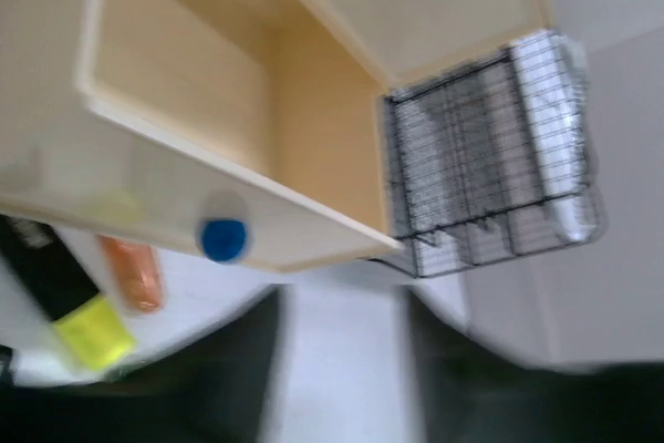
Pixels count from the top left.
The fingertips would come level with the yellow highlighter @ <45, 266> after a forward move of 4cm.
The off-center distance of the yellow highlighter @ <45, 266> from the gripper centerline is 14cm to the left.
